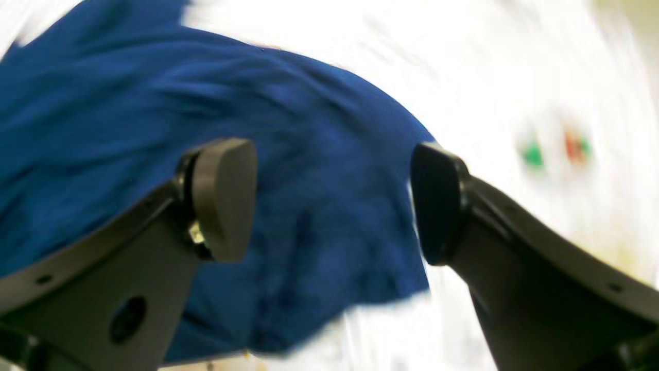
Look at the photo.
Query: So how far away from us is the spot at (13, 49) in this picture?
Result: 10 inches
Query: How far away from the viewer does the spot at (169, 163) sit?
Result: 10 inches
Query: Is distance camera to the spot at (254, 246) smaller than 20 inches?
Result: yes
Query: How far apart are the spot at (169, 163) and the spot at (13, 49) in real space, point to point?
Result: 8 inches
